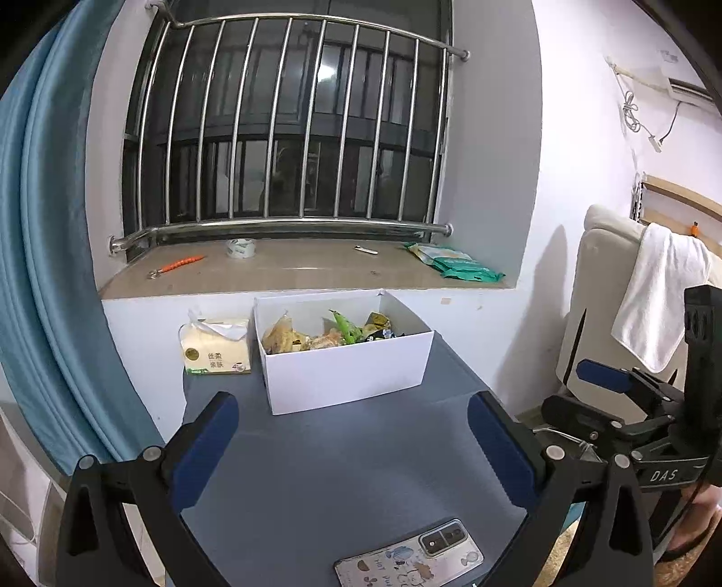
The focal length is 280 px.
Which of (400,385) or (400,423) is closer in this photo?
(400,423)

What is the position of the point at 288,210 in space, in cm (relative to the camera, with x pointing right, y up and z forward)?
(-25.0, 37.8, 96.0)

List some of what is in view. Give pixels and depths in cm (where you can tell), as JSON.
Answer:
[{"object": "tissue pack", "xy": [216, 348], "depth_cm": 45.4}, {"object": "grey-blue table", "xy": [343, 473], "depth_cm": 32.9}, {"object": "white box", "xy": [348, 372], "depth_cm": 42.6}, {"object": "phone", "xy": [410, 561]}, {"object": "white towel", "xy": [658, 293]}]

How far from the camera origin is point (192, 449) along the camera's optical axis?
0.228ft

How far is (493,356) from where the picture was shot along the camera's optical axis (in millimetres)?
886

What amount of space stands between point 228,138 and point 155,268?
0.519 m

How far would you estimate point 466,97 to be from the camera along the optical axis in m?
0.822

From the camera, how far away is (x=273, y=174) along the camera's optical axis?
2.926 feet

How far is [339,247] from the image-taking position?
0.971m

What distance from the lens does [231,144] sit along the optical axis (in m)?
0.743

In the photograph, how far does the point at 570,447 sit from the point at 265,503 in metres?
1.410

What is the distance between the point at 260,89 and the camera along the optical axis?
2.341 ft

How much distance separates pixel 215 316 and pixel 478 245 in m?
0.886

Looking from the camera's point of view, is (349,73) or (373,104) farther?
(373,104)

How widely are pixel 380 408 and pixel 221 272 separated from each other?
510 millimetres

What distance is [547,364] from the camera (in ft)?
3.460

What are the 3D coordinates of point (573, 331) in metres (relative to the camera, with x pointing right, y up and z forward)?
(0.696, -0.061, 0.684)

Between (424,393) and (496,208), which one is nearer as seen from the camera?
(424,393)
